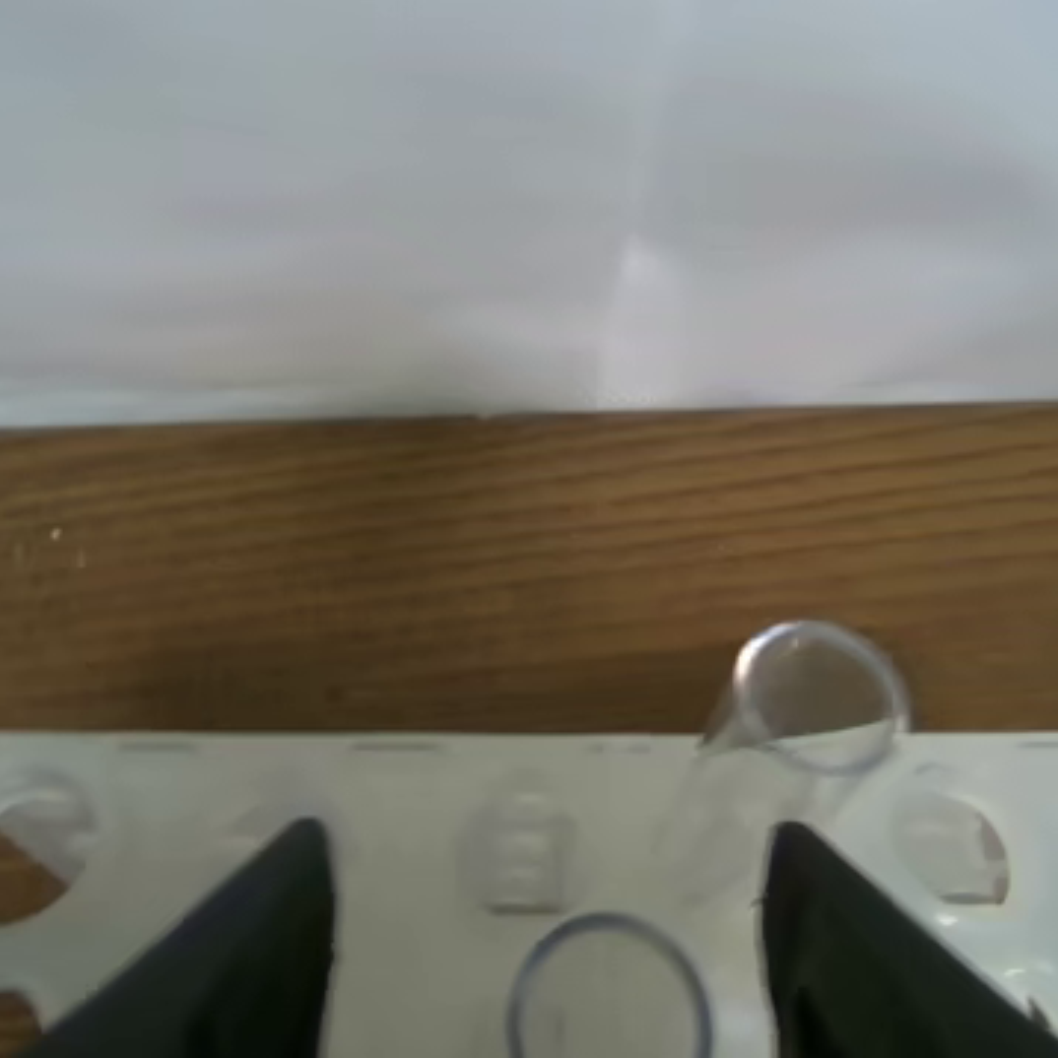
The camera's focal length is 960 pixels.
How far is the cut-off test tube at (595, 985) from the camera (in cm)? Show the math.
Physical size ~ 2.3 cm
Opposite edges: (512, 985), (698, 985)
Size in pixels = 698 - 512 = 186 px
Distance from the camera = focal length * physical size / size in pixels = 960 * 2.3 / 186 = 11.9 cm
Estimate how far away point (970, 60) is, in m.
0.210
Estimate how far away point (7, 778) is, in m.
0.127
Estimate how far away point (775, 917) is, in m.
0.090
